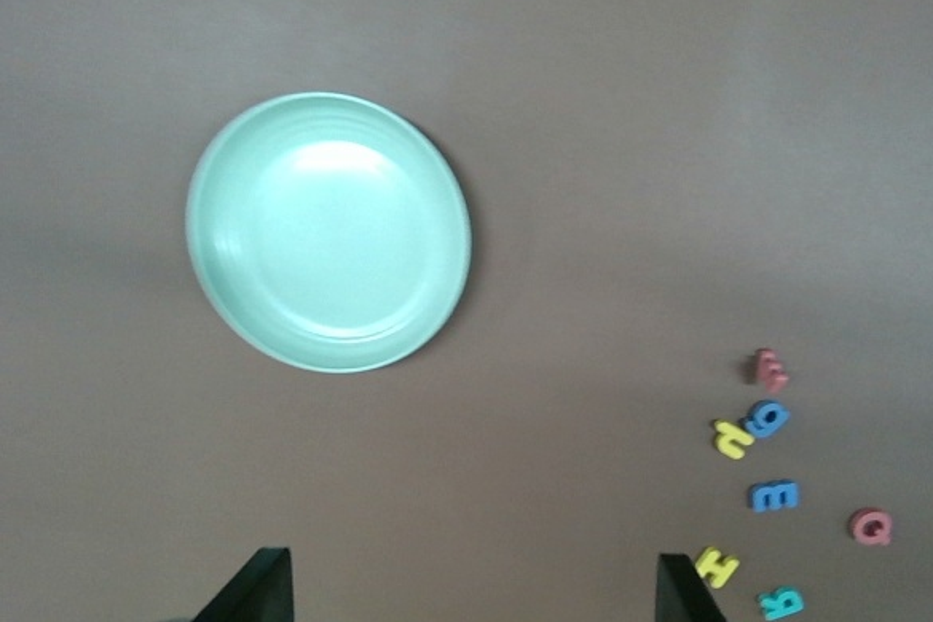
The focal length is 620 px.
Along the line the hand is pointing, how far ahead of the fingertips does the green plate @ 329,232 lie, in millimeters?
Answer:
307 millimeters
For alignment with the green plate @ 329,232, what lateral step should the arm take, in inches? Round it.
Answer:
left 5 inches
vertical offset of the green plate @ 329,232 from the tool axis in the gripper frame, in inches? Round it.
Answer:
up 5 inches
